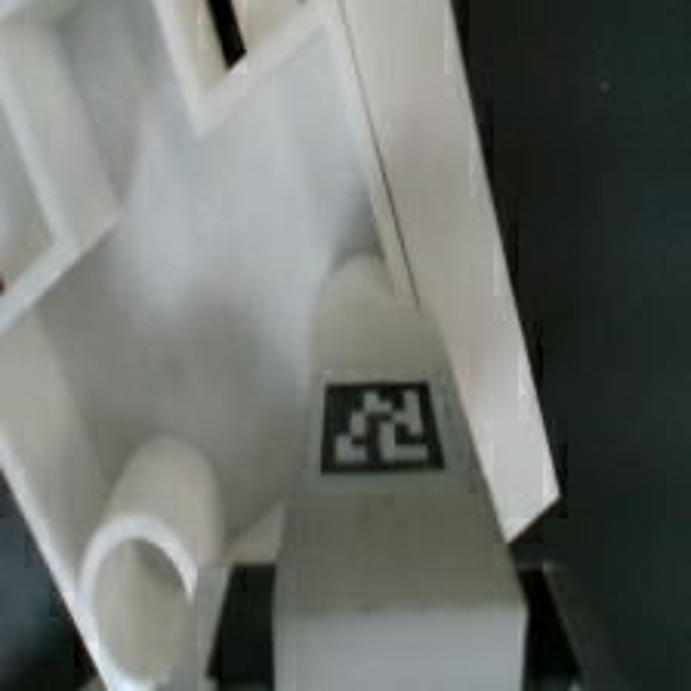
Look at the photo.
Find the distance between pixel (x=467, y=60) and the camera.
Options: 133mm | 213mm | 341mm
133mm
Distance from camera: which is greater, the black-and-white tag at (x=384, y=424) or the round peg at (x=140, y=572)?
Options: the round peg | the black-and-white tag
the round peg
In the actual world, the round peg at (x=140, y=572) is how far from the black-and-white tag at (x=384, y=424)?
Options: 202mm | 105mm
105mm
Depth reading at pixel (x=223, y=165)?
Options: 135mm | 312mm | 205mm
135mm
